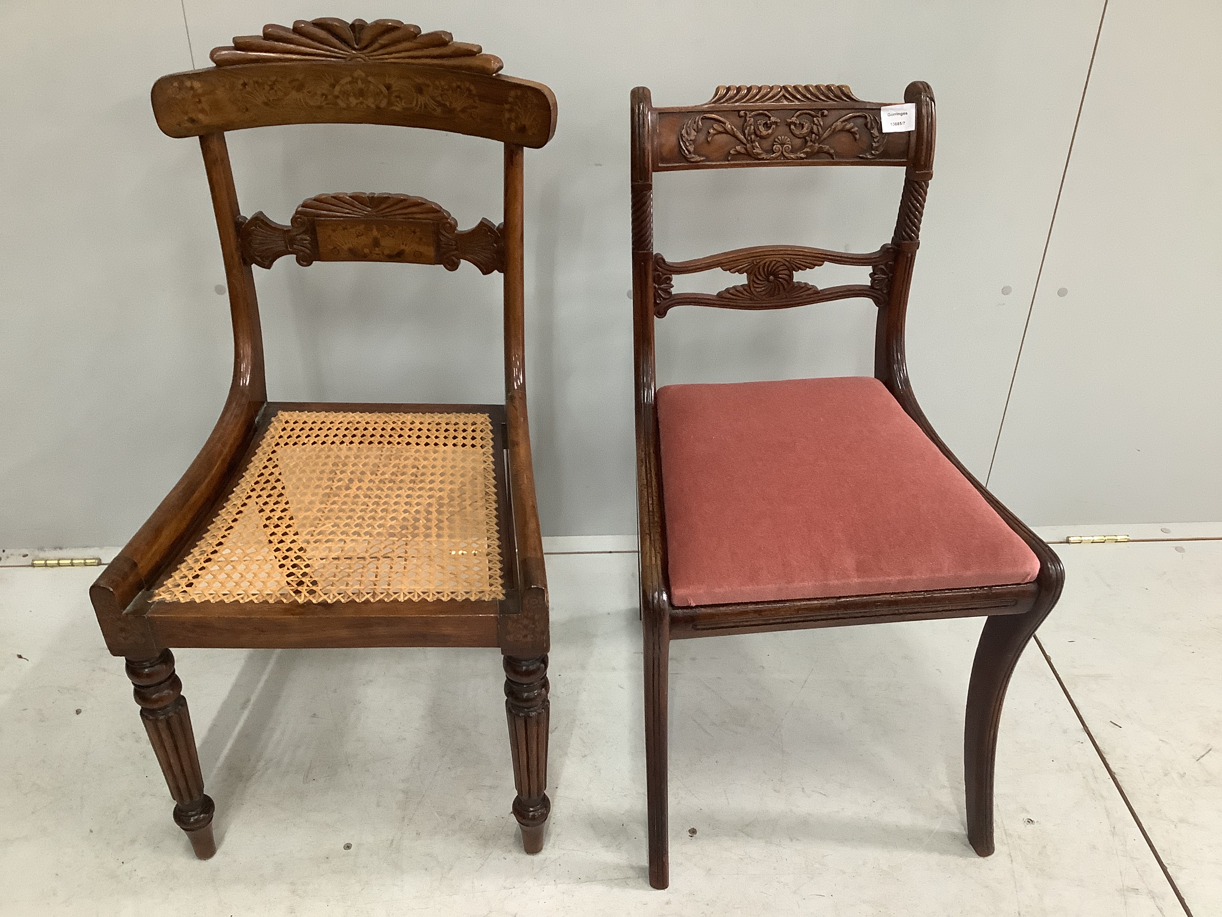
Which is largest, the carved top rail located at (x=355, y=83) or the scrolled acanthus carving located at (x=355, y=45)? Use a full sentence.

Regardless of how they appear in the image, the bigger of the carved top rail located at (x=355, y=83) and the scrolled acanthus carving located at (x=355, y=45) is the carved top rail.

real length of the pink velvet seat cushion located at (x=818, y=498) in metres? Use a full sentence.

The length of the pink velvet seat cushion located at (x=818, y=498) is about 0.42 meters.

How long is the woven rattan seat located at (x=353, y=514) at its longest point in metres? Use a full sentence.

From one end to the other, the woven rattan seat located at (x=353, y=514) is roughly 0.40 meters.

